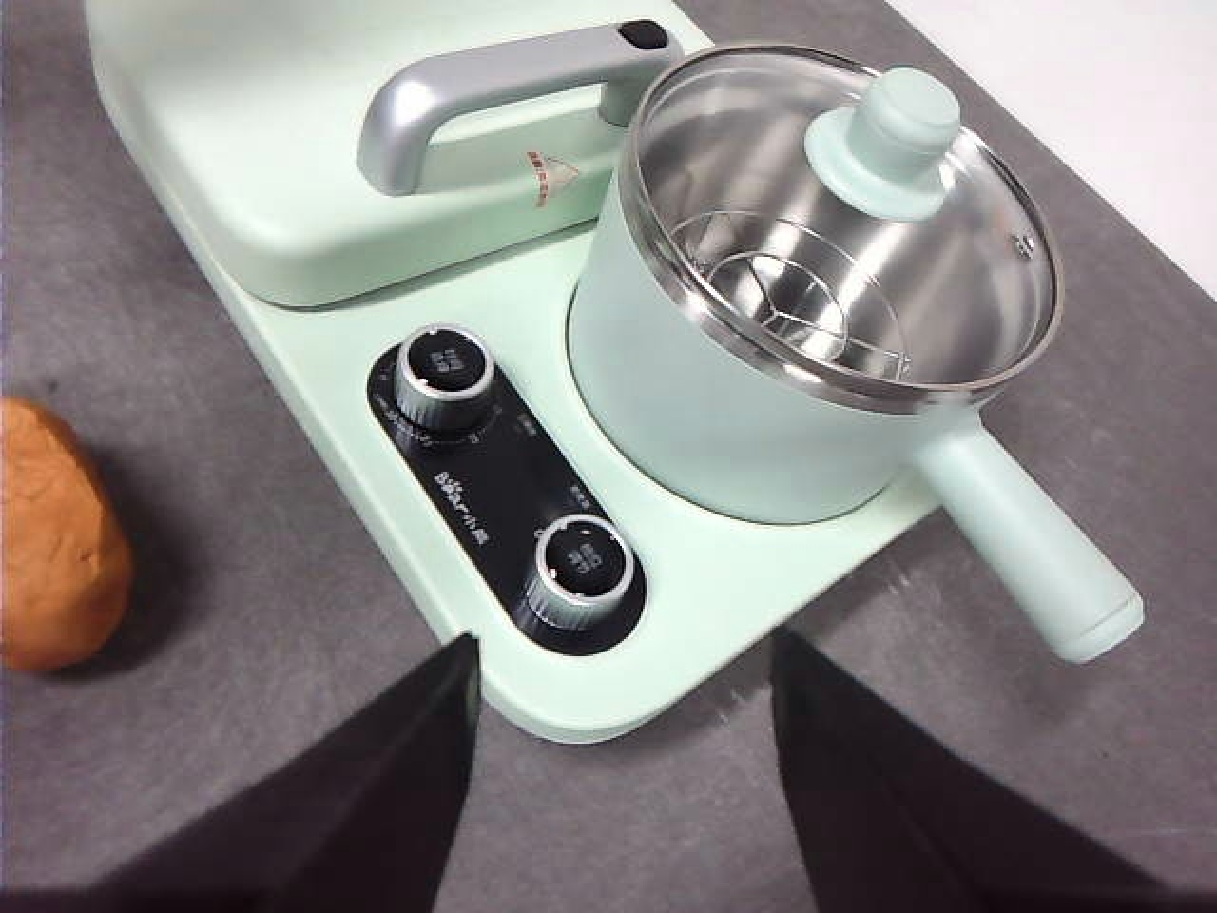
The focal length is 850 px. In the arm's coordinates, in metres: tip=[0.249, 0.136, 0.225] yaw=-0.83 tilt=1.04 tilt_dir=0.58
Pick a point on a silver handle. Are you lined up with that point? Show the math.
Silver handle: pixel (442, 86)
Going straight down, the gripper lands at: (461, 907)
Gap right in the picture ≈ -0.050 m
Gap up in the picture ≈ 0.226 m
Picture right, in the arm's axes = (cos(yaw), sin(yaw)) = (cos(-0.83), sin(-0.83)) = (0.675, -0.738)
Picture up, in the arm's axes = (-sin(yaw), cos(yaw)) = (0.738, 0.675)
Move = gap right · picture right + gap up · picture up = -0.050 · (0.675, -0.738) + 0.226 · (0.738, 0.675) = (0.133, 0.189) m
New position = tip + move = (0.249, 0.136) + (0.133, 0.189) = (0.382, 0.325) m
Distance to move = √(0.133² + 0.189²) = 0.231 m
Lined up (within 0.02 m)? 0.231 ≥ 0.02, so no
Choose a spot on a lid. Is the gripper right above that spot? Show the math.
Lid: pixel (746, 181)
Going straight down, the gripper lands at: (461, 907)
Gap right in the picture ≈ 0.072 m
Gap up in the picture ≈ 0.246 m
Picture right, in the arm's axes = (cos(yaw), sin(yaw)) = (cos(-0.83), sin(-0.83)) = (0.675, -0.738)
Picture up, in the arm's axes = (-sin(yaw), cos(yaw)) = (0.738, 0.675)
Move = gap right · picture right + gap up · picture up = 0.072 · (0.675, -0.738) + 0.246 · (0.738, 0.675) = (0.230, 0.113) m
New position = tip + move = (0.249, 0.136) + (0.230, 0.113) = (0.479, 0.249) m
Distance to move = √(0.230² + 0.113²) = 0.256 m
Lined up (within 0.02 m)? 0.256 ≥ 0.02, so no
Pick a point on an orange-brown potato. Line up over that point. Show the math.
Orange-brown potato: pixel (69, 569)
Going straight down, the gripper lands at: (461, 907)
Gap right in the picture ≈ -0.131 m
Gap up in the picture ≈ 0.076 m
Picture right, in the arm's axes = (cos(yaw), sin(yaw)) = (cos(-0.83), sin(-0.83)) = (0.675, -0.738)
Picture up, in the arm's axes = (-sin(yaw), cos(yaw)) = (0.738, 0.675)
Move = gap right · picture right + gap up · picture up = -0.131 · (0.675, -0.738) + 0.076 · (0.738, 0.675) = (-0.032, 0.148) m
New position = tip + move = (0.249, 0.136) + (-0.032, 0.148) = (0.217, 0.284) m
Distance to move = √((-0.032)² + 0.148²) = 0.151 m
Lined up before the move (within 0.02 m)? 0.151 ≥ 0.02, so no
